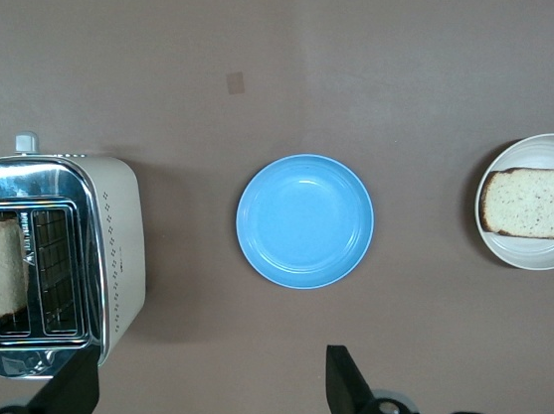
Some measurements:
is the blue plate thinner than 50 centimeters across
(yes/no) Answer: Yes.
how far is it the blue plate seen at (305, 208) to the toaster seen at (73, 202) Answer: 32.2 centimeters.
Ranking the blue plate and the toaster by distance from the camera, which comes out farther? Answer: The blue plate.
